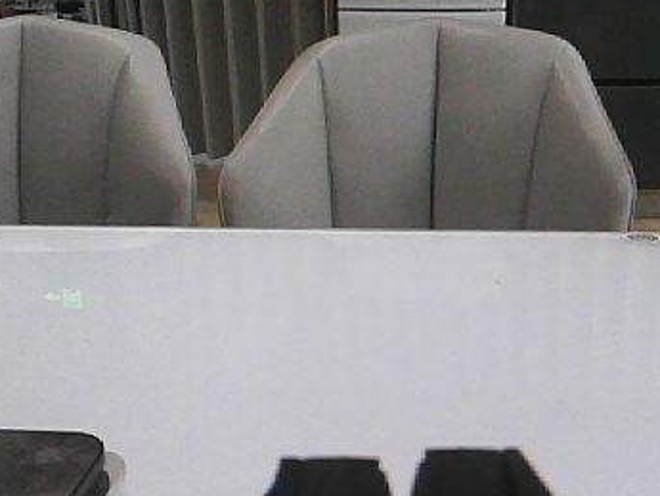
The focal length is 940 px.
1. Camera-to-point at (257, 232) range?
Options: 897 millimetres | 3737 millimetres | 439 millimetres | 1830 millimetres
897 millimetres
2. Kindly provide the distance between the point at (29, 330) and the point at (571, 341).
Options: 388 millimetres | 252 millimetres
388 millimetres
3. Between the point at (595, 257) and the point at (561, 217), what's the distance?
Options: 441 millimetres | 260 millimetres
260 millimetres
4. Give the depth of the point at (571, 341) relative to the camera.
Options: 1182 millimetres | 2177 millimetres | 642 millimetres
642 millimetres
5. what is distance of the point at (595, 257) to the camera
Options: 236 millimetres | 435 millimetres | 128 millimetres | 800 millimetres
800 millimetres
